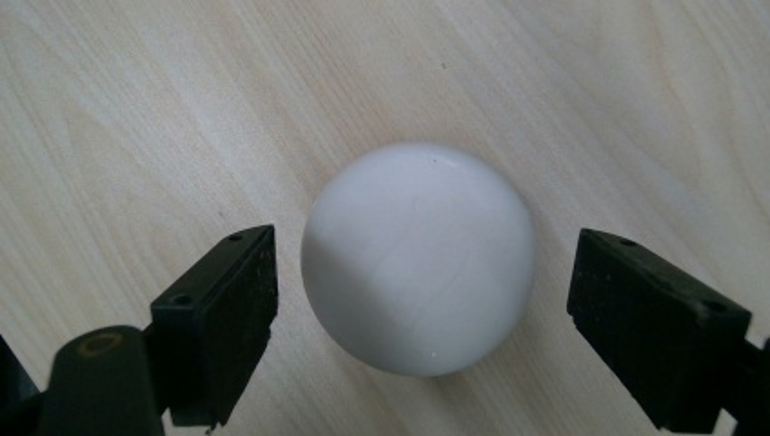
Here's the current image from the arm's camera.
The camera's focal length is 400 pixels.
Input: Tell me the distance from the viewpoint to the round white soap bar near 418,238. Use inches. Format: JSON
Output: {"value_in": 4.1}
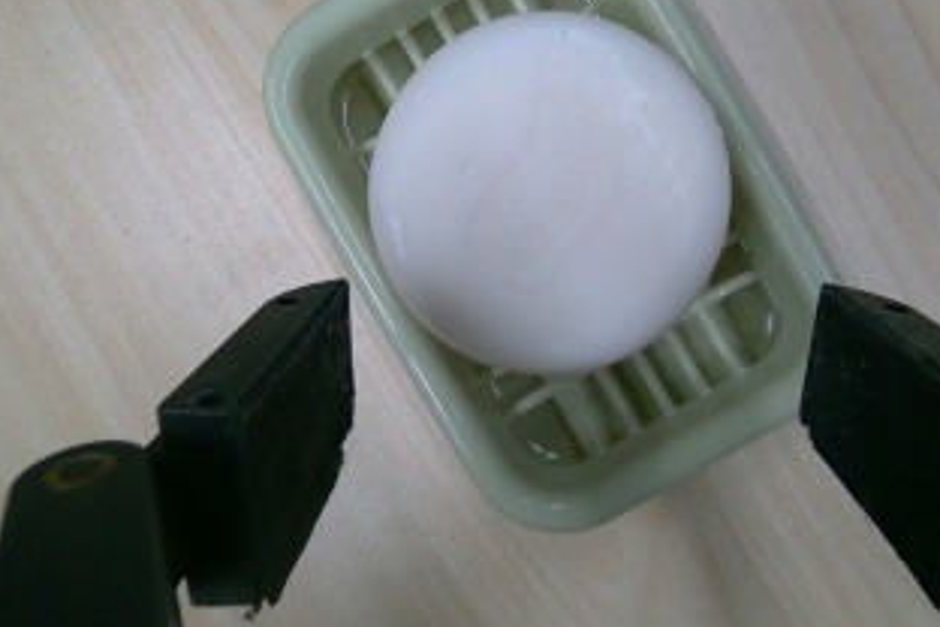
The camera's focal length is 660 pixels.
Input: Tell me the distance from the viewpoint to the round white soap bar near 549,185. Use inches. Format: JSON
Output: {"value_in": 4.4}
